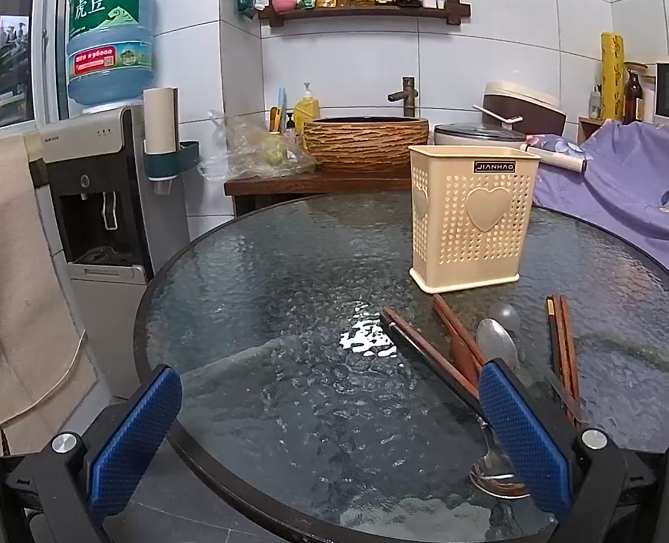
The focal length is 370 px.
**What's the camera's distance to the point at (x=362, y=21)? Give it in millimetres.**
1146 millimetres

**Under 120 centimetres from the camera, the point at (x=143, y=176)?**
yep

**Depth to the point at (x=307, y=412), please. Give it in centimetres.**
26.2 centimetres

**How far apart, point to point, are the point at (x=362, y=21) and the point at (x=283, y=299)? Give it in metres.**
1.216 metres

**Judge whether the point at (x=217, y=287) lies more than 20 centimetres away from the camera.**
yep

